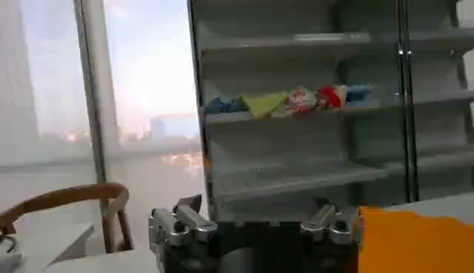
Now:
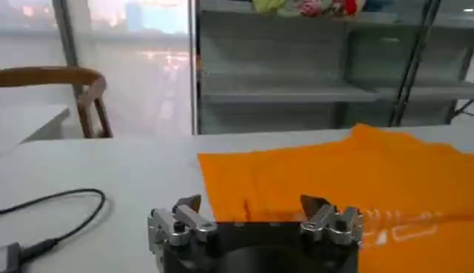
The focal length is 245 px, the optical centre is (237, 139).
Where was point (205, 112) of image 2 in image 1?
[221, 210]
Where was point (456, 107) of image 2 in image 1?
out of view
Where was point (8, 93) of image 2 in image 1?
[43, 214]
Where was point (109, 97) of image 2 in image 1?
[131, 206]
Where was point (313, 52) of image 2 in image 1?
[315, 140]
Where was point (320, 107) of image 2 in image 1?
[335, 190]
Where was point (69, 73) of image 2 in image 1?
[97, 190]
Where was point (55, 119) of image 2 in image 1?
[79, 237]
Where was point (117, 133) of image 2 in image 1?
[137, 243]
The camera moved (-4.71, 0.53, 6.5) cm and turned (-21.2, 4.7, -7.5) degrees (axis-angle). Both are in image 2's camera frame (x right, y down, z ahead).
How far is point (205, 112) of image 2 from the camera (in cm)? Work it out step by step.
Match in image 1: (221, 210)
Lens distortion: small
Without the rotation = (221, 210) rotated by (21.2, -4.7, 7.5) degrees = (198, 114)
Disparity in x = 198 - 205 = -7 px, too small to triangulate
Depth by eye: about 142.9 cm
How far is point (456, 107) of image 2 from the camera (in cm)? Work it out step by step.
Match in image 1: out of view, so can't triangulate
Depth by eye: about 179.6 cm
